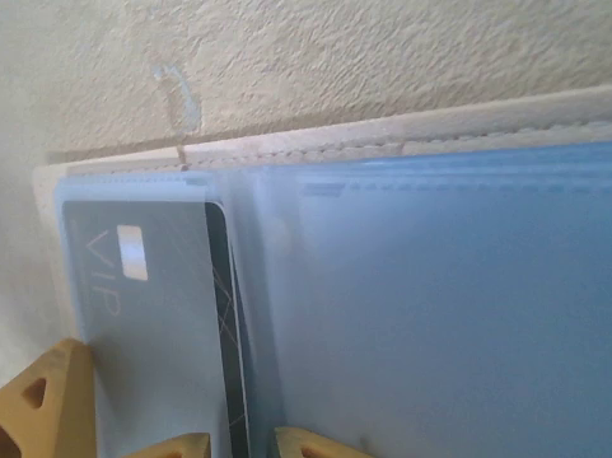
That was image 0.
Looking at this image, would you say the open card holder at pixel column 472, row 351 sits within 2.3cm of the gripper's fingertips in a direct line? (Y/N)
N
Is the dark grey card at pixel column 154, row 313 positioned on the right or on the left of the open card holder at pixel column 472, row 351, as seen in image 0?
left
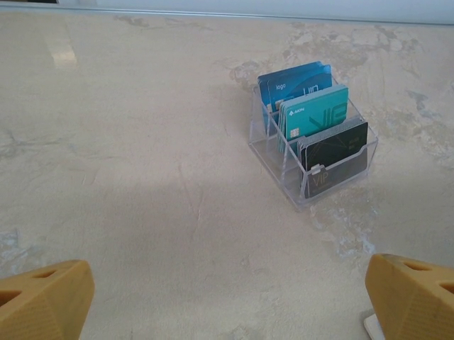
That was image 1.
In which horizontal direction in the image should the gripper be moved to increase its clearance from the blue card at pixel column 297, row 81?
left
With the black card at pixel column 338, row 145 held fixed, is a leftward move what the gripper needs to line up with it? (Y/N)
N
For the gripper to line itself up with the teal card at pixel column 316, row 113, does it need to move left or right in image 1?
right
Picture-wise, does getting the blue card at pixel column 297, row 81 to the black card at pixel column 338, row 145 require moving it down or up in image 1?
down
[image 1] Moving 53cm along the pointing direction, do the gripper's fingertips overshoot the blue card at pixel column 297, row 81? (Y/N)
Y
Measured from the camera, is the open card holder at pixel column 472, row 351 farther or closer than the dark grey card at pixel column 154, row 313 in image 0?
closer
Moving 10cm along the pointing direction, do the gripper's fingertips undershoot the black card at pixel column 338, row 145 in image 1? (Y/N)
Y
